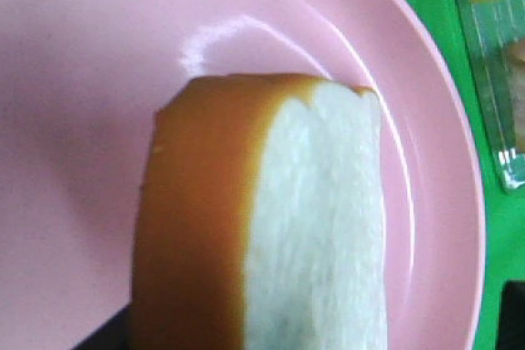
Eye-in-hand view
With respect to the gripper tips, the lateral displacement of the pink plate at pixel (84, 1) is 6.7 cm left.
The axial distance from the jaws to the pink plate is 7.3 cm.
